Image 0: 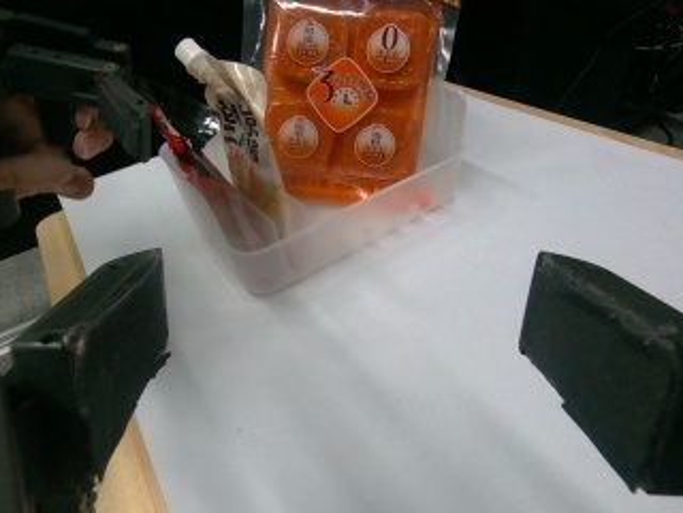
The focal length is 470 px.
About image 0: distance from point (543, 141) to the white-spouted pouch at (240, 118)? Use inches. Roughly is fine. Straight-line distance, point (543, 141) to the white-spouted pouch at (240, 118): 13 inches.
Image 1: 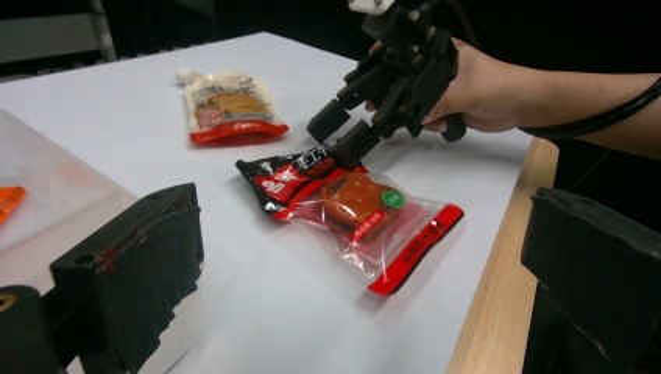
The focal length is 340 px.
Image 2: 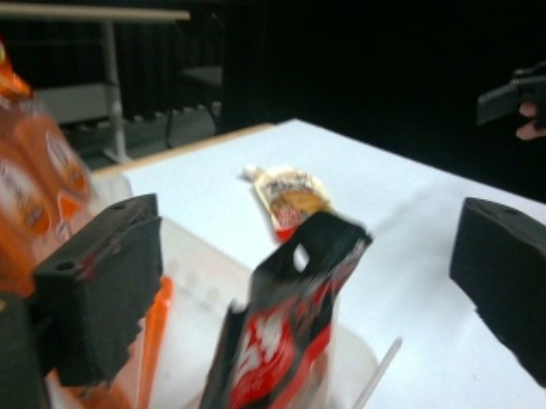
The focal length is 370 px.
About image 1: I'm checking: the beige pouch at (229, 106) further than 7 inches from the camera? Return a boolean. true
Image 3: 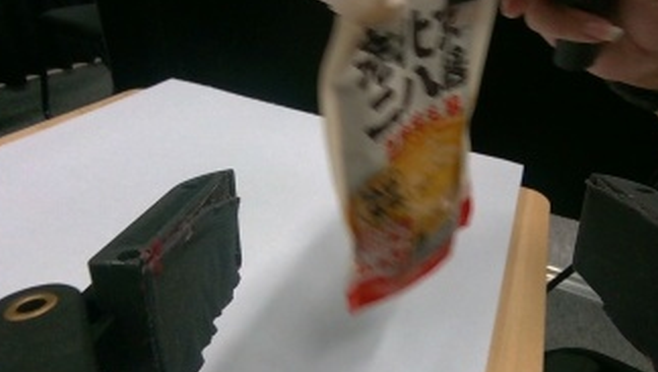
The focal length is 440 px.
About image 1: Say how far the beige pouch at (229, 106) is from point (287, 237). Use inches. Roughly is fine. As the crow flies, the beige pouch at (229, 106) to point (287, 237) is 7 inches.
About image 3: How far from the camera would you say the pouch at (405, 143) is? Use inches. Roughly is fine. The camera sees the pouch at (405, 143) at a depth of 6 inches.
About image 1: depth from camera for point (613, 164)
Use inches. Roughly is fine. In camera coordinates, point (613, 164) has a depth of 41 inches.
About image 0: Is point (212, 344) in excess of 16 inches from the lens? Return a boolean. false
